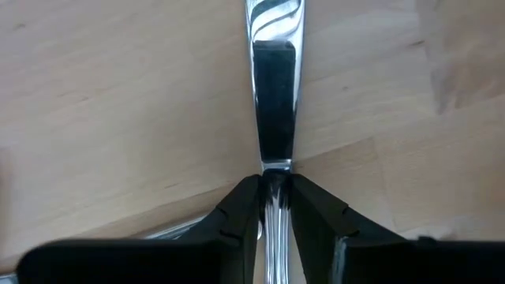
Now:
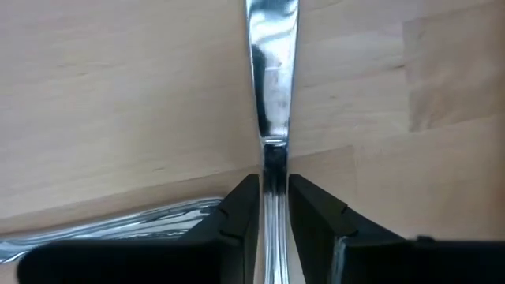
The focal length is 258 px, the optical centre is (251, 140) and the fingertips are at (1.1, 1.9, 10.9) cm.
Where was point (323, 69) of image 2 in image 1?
[331, 56]
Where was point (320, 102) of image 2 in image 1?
[332, 95]
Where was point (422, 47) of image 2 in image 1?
[439, 20]
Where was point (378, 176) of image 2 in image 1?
[407, 168]
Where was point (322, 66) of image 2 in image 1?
[329, 54]
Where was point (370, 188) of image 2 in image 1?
[400, 183]
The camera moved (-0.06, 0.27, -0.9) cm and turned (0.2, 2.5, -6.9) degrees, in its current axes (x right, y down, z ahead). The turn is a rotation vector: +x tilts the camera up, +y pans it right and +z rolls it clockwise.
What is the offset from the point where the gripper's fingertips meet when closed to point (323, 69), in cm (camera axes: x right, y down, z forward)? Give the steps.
In image 1: (331, 56)
Lens distortion: small
Corrected for the turn = (331, 56) rotated by (-0.2, -2.5, 6.9) degrees = (328, 67)
Disparity in x = 328 - 323 = 5 px, too small to triangulate
Estimated depth ~ 10.7 cm
Right of the camera = (x - centre x) * depth / focal length = (323 - 251) * 10.7 / 258 = 3.0 cm
Down from the camera = (y - centre y) * depth / focal length = (69 - 140) * 10.7 / 258 = -2.9 cm
From the fingertips = (right, down, depth) - fingertips = (3.0, -2.9, 10.7) - (1.1, 1.9, 10.9) = (1.9, -4.8, -0.2) cm
Would closing now pinch that exact spot? no
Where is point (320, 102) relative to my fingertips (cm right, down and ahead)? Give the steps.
In image 1: (332, 95)
Lens distortion: small
Corrected for the turn = (332, 95) rotated by (-0.2, -2.5, 6.9) degrees = (324, 106)
Disparity in x = 324 - 320 = 4 px, too small to triangulate
Estimated depth ~ 11.0 cm
Right of the camera = (x - centre x) * depth / focal length = (320 - 251) * 11.0 / 258 = 2.9 cm
Down from the camera = (y - centre y) * depth / focal length = (102 - 140) * 11.0 / 258 = -1.6 cm
From the fingertips = (right, down, depth) - fingertips = (2.9, -1.6, 11.0) - (1.1, 1.9, 10.9) = (1.8, -3.5, 0.1) cm
Would closing now pinch that exact spot? no
